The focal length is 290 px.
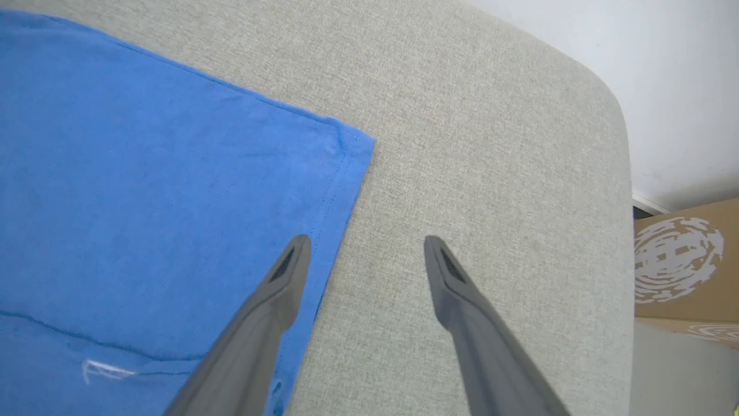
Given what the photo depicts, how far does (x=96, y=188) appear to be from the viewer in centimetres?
15.6

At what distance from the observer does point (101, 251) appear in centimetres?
15.2

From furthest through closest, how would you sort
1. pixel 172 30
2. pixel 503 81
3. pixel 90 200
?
pixel 503 81 → pixel 172 30 → pixel 90 200

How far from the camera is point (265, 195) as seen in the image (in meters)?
0.176

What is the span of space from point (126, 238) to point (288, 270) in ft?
0.426

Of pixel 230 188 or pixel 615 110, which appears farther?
pixel 615 110

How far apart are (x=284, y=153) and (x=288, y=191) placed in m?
0.026

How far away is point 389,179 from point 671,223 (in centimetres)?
77.0

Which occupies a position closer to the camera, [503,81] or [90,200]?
[90,200]

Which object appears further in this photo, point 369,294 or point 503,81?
point 503,81

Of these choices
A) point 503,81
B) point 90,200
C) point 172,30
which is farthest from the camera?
point 503,81

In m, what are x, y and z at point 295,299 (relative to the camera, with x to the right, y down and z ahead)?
(-0.021, 0.028, 0.084)

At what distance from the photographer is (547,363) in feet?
0.654

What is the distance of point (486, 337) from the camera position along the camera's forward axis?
6.7 cm

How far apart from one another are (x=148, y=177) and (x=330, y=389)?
16.3 cm

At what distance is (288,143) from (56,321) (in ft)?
0.519

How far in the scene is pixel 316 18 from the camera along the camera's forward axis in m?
0.224

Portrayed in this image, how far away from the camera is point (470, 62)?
0.255 metres

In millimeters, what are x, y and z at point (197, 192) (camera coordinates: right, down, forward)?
(-100, -9, 168)

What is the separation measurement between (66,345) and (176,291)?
0.058 m

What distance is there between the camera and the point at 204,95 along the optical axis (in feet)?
0.599

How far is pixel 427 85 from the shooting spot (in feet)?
0.760

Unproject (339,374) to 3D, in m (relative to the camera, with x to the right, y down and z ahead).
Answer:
(-0.016, 0.098, 0.167)
